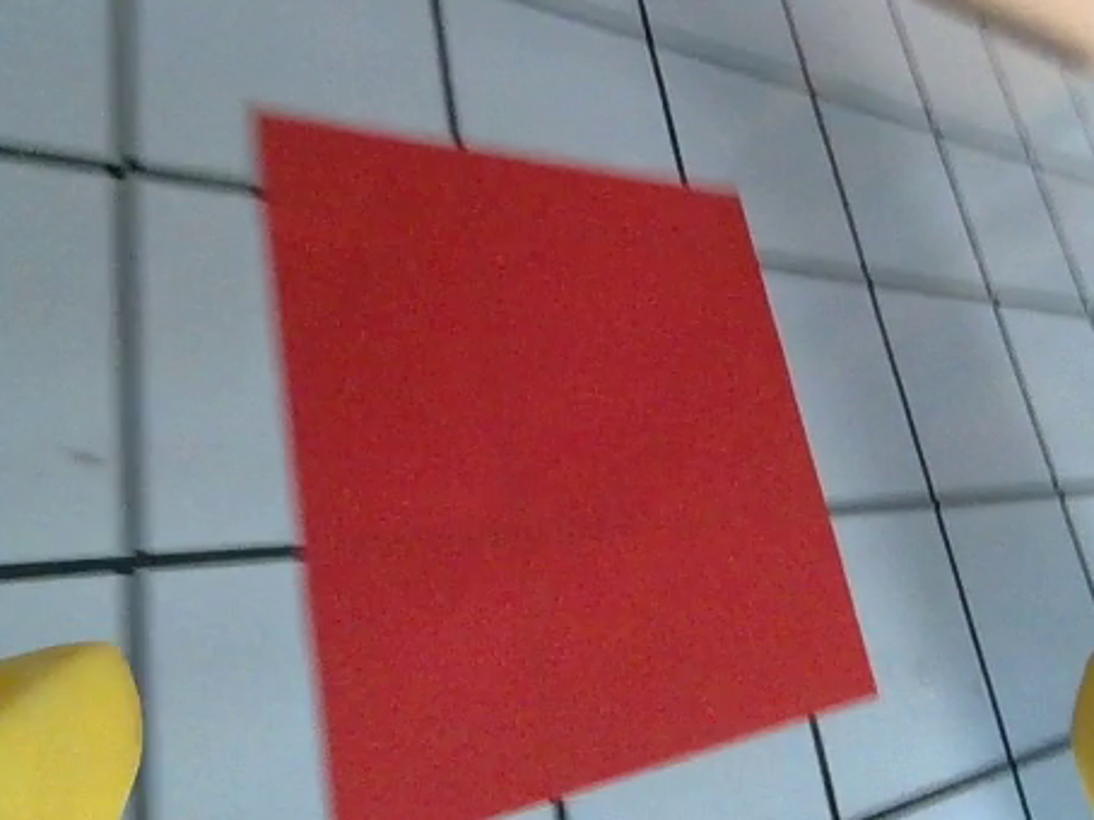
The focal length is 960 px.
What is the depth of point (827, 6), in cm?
49.0
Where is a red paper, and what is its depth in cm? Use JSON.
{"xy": [574, 567], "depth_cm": 27.5}
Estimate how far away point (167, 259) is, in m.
0.24
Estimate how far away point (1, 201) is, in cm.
22.1
